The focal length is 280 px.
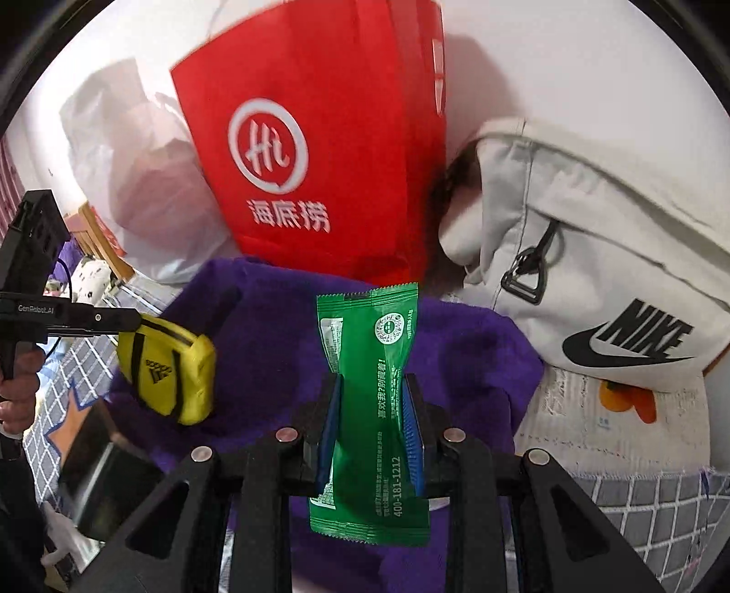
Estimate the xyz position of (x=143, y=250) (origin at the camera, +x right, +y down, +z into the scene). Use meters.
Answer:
(-0.285, -0.076, 0.260)

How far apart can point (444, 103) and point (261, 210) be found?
0.645 feet

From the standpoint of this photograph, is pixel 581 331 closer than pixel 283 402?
Yes

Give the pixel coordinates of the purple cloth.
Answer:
(466, 356)

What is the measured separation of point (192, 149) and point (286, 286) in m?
0.267

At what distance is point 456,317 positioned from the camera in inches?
8.36

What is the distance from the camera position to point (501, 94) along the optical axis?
183mm

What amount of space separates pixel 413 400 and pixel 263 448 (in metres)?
0.055

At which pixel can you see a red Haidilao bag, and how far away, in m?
(320, 137), 0.165 m

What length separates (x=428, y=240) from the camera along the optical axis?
0.244 metres

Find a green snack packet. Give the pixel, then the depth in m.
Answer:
(374, 411), 0.112 m

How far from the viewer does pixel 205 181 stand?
0.958ft

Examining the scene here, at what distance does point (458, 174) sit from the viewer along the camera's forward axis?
225mm

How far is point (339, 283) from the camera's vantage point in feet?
0.802

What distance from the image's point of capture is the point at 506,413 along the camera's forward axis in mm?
157

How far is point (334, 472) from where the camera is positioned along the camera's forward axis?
101mm

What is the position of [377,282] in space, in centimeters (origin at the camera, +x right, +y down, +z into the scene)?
(0.6, -2.5, 24.9)

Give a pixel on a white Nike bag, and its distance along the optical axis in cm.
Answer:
(593,256), 13.7 cm

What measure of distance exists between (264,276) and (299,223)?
0.073 metres

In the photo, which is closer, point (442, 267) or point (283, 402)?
point (283, 402)

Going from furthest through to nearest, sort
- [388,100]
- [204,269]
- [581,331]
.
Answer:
[204,269]
[581,331]
[388,100]
